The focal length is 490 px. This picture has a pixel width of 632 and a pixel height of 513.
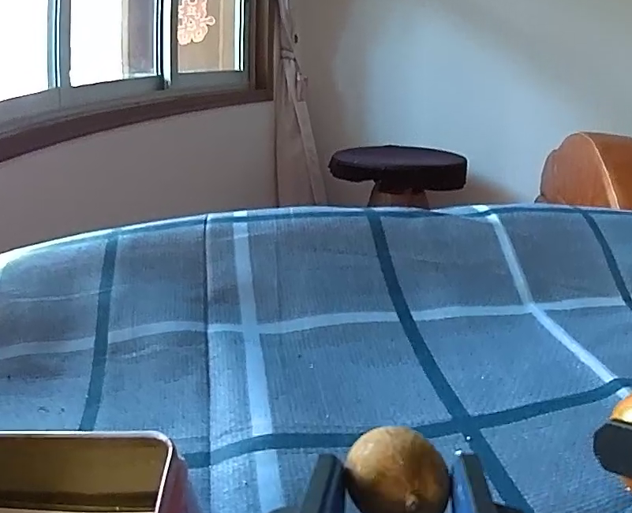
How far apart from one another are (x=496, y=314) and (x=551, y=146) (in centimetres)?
221.1

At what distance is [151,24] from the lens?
159.9 cm

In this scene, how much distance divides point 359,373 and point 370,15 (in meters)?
2.428

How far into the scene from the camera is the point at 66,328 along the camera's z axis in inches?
11.93

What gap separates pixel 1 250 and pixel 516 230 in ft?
3.857

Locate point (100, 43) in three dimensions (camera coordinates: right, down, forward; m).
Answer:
(-0.732, -0.731, 1.388)

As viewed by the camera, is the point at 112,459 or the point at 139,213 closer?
the point at 112,459

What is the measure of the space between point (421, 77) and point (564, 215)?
7.003 ft

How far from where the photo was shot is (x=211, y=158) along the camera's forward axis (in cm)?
192.6

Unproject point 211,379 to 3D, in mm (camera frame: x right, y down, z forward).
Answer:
(-61, 68, 266)

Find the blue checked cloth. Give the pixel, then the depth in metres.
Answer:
(330,313), 0.318 metres

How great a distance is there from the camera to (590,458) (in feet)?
0.634

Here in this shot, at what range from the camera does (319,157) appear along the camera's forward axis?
2620mm

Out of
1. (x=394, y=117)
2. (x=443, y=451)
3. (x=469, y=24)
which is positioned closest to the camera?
(x=443, y=451)

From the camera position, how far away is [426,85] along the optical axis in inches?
91.37

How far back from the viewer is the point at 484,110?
225.7 centimetres

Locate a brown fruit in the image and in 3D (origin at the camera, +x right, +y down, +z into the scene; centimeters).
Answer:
[399,490], at (1.9, 5.4, 10.2)

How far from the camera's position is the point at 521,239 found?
375 millimetres

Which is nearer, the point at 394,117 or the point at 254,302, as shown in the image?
the point at 254,302
